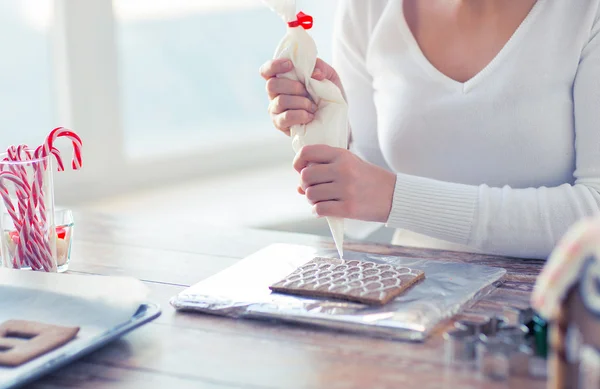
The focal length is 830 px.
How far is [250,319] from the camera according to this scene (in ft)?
3.32

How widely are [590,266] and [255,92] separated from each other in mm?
2329

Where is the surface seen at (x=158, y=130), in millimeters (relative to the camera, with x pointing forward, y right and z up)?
(2664, -456, 206)

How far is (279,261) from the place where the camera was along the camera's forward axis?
1.22 m

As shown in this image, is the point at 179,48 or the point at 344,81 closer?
the point at 344,81

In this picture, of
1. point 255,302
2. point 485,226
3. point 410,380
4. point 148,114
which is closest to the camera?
point 410,380

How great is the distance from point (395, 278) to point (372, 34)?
0.67 metres

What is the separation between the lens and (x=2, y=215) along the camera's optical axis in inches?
47.1

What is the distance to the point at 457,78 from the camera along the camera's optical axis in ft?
4.85

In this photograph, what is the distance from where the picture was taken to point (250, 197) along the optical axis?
2672 mm

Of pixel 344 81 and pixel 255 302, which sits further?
pixel 344 81

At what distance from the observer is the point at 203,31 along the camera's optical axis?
2734 millimetres

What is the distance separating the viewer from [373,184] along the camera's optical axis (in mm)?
1276

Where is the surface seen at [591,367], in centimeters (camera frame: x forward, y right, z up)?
(76, 27, -16)

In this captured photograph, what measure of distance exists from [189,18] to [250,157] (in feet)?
1.67

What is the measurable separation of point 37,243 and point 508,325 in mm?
669

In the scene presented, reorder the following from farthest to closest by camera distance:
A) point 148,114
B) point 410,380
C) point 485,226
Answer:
point 148,114, point 485,226, point 410,380

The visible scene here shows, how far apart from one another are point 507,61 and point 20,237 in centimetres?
84

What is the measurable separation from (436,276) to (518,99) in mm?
438

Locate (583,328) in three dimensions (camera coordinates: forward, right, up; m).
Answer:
(0.66, 0.23, -0.11)

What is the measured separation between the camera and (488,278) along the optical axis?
44.1 inches

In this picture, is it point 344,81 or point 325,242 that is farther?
point 344,81

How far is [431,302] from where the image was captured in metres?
1.01
